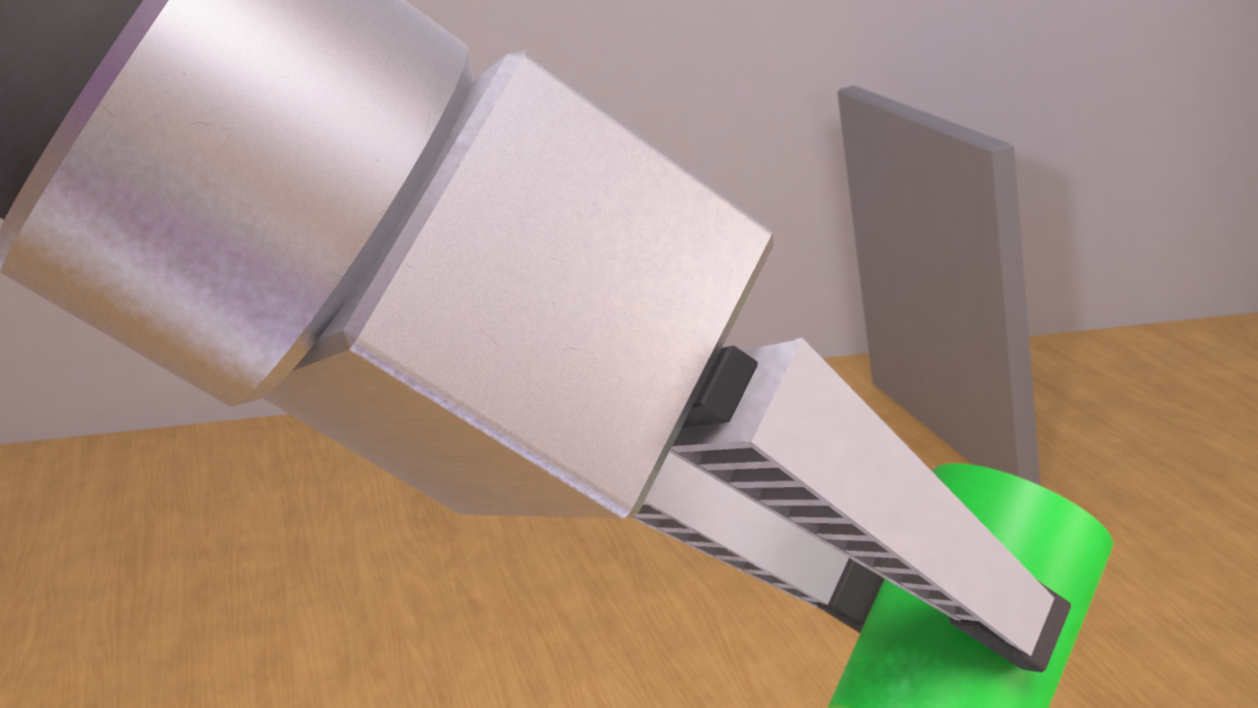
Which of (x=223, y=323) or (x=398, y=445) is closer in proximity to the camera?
(x=223, y=323)

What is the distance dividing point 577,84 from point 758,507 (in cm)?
218.5

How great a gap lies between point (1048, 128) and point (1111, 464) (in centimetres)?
59.9

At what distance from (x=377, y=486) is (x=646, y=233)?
7.263 feet

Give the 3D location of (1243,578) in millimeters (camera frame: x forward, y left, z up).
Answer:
(1748, -723, -264)

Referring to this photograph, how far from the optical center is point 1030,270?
2.460 meters

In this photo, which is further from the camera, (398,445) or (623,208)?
(398,445)

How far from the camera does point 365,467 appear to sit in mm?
2473

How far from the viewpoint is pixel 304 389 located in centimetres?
25.8

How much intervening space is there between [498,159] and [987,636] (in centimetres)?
12.8

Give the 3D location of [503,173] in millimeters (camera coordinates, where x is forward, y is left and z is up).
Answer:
(224, 19, 27)

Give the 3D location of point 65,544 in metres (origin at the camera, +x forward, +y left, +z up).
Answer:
(2.398, 0.910, -0.307)

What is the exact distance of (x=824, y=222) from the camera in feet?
8.120

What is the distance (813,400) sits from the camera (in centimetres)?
23.3

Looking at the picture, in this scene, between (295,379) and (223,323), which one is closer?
(223,323)

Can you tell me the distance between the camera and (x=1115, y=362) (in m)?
2.351

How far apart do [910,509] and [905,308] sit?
1.992 m

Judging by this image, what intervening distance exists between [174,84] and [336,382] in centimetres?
5.4

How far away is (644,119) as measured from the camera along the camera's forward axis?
2.447m

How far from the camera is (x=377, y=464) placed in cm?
29.3

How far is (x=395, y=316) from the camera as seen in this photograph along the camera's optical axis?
0.215 meters
